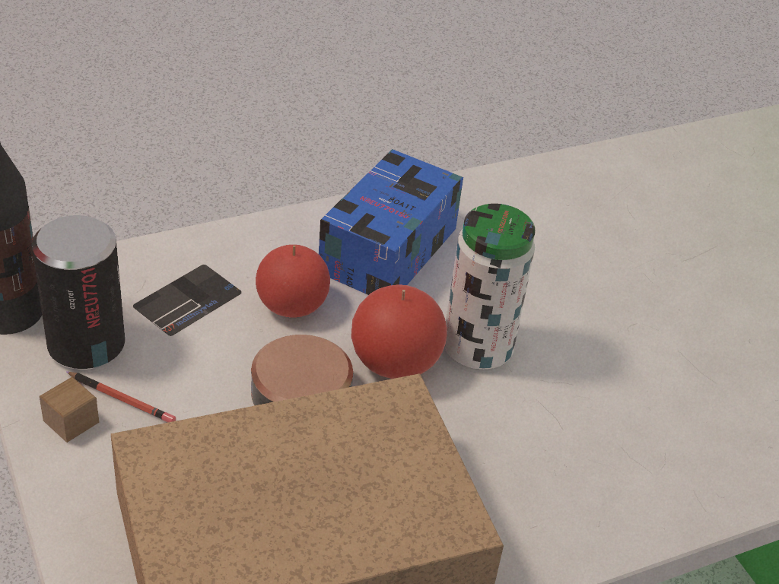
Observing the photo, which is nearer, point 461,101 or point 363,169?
point 363,169

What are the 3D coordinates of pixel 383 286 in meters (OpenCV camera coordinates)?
(-0.006, -0.005, 1.138)

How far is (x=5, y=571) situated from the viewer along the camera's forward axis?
1.716m

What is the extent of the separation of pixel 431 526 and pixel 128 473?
0.220m

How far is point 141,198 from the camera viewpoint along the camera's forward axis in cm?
234.4

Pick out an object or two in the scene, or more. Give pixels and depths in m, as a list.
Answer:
- can (79, 291): 0.993 m
- box (389, 223): 1.132 m

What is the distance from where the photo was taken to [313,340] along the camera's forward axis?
3.465ft

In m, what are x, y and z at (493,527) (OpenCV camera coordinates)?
(0.074, 0.167, 0.879)

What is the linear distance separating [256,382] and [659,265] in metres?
0.438

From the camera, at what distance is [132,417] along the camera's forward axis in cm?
102.2

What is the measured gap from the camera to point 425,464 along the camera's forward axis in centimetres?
91.7

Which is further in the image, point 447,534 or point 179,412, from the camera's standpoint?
point 179,412

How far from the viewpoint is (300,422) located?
3.077 ft

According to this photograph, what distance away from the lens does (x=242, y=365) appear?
1.076 metres

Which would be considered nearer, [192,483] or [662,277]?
[192,483]

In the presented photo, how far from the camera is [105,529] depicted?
0.938 metres

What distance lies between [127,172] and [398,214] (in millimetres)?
1368

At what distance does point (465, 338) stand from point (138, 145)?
1.543m
